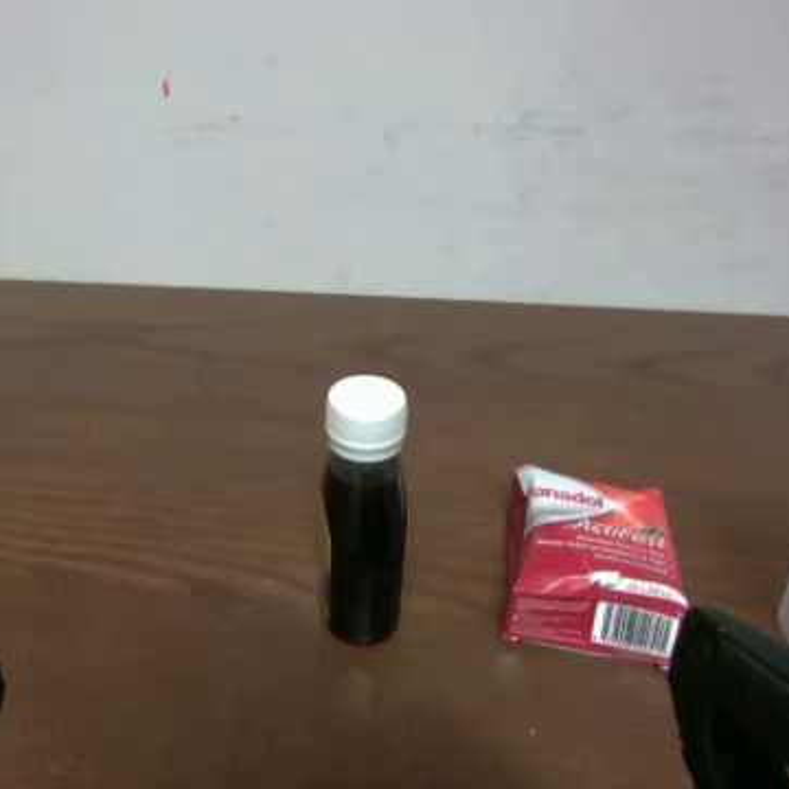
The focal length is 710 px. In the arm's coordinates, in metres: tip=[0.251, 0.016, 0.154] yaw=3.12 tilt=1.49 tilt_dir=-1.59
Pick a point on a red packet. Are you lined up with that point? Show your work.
Red packet: pixel (592, 564)
Where the gripper would land if lowered straight down: below the image
Offset right in the image: about 0.115 m
Offset up in the image: about 0.151 m
Image right, in the arm's axes = (cos(yaw), sin(yaw)) = (cos(3.12), sin(3.12)) = (-1.000, 0.022)
Image up, in the arm's axes = (-sin(yaw), cos(yaw)) = (-0.022, -1.000)
Move = offset right * image right + offset up * image up = 0.115 * (-1.000, 0.022) + 0.151 * (-0.022, -1.000) = (-0.118, -0.148) m
New position = tip + move = (0.251, 0.016) + (-0.118, -0.148) = (0.133, -0.132) m
Length of the move = sqrt((-0.118)^2 + (-0.148)^2) = 0.189 m
Lined up (within 0.02 m)? 0.189 >= 0.02, so no
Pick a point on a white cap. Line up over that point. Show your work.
White cap: pixel (367, 415)
Where the gripper would land if lowered straight down: below the image
Offset right in the image: about 0.018 m
Offset up in the image: about 0.146 m
Image right, in the arm's axes = (cos(yaw), sin(yaw)) = (cos(3.12), sin(3.12)) = (-1.000, 0.022)
Image up, in the arm's axes = (-sin(yaw), cos(yaw)) = (-0.022, -1.000)
Move = offset right * image right + offset up * image up = 0.018 * (-1.000, 0.022) + 0.146 * (-0.022, -1.000) = (-0.021, -0.146) m
New position = tip + move = (0.251, 0.016) + (-0.021, -0.146) = (0.230, -0.130) m
Length of the move = sqrt((-0.021)^2 + (-0.146)^2) = 0.148 m
Lined up before moving (within 0.02 m)? 0.148 >= 0.02, so no
